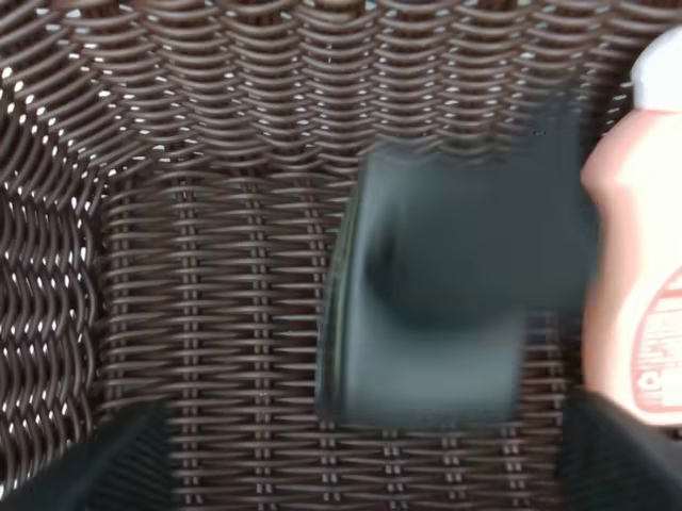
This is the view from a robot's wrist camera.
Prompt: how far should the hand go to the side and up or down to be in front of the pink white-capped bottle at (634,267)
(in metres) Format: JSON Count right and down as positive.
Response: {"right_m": 0.072, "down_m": -0.008}

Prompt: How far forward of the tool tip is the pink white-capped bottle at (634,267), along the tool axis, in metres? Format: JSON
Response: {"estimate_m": 0.052}

